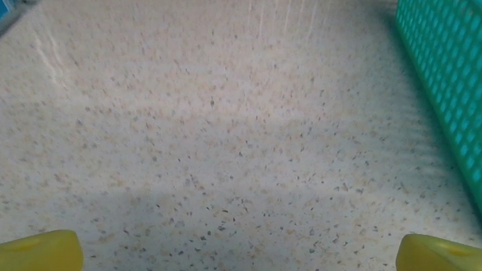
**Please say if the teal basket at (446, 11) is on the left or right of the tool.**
right

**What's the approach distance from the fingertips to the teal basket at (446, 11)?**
0.18 m

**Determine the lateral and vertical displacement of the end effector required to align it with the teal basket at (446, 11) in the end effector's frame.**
0.15 m right, 0.05 m up

